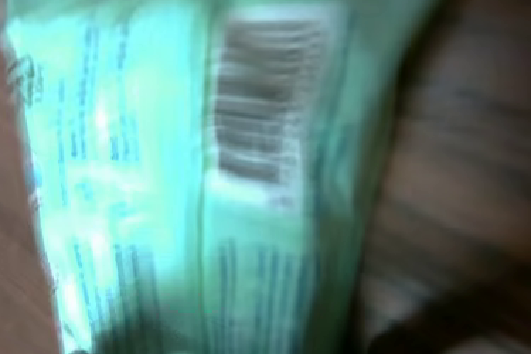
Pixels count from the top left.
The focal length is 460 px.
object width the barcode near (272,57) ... 1.6 centimetres
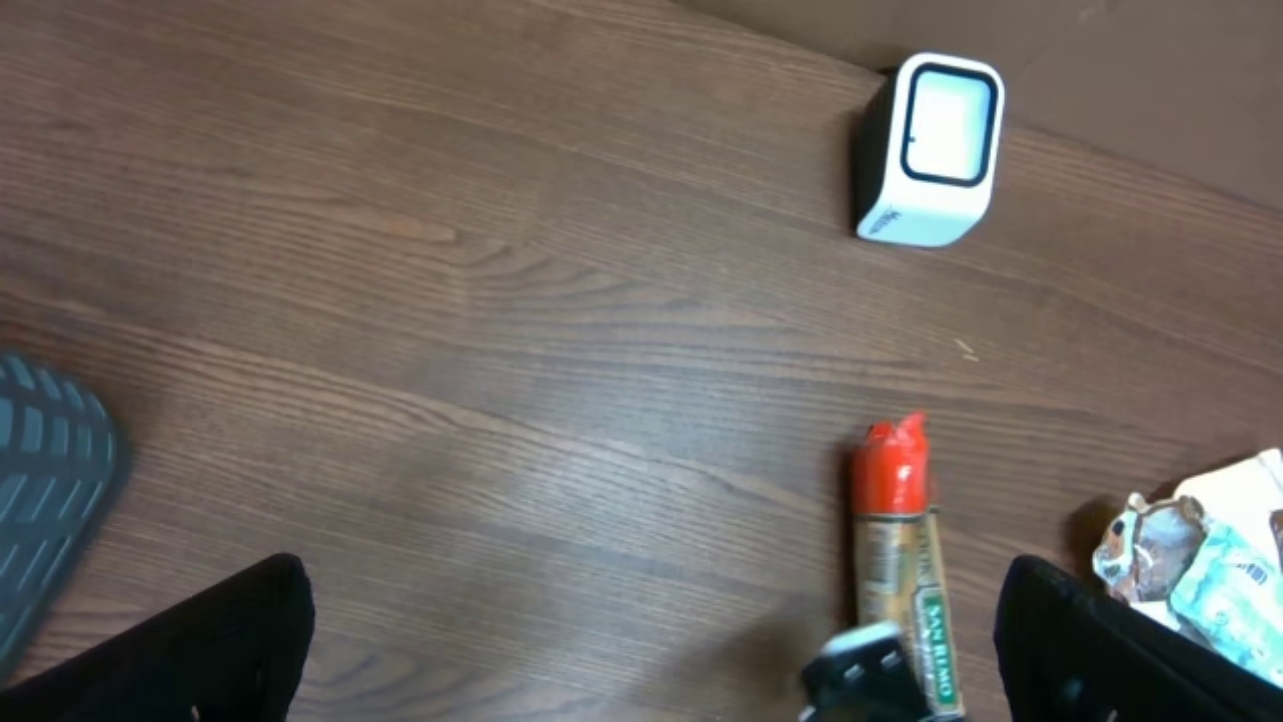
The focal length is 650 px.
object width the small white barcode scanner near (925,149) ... 10.5 centimetres
